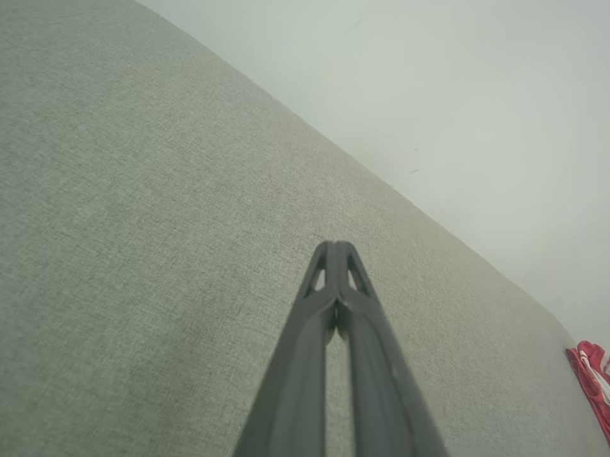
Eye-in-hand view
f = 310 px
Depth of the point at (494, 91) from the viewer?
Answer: 54.6 cm
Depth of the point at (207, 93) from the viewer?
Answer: 31.1 cm
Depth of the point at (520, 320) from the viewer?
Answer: 41.6 cm
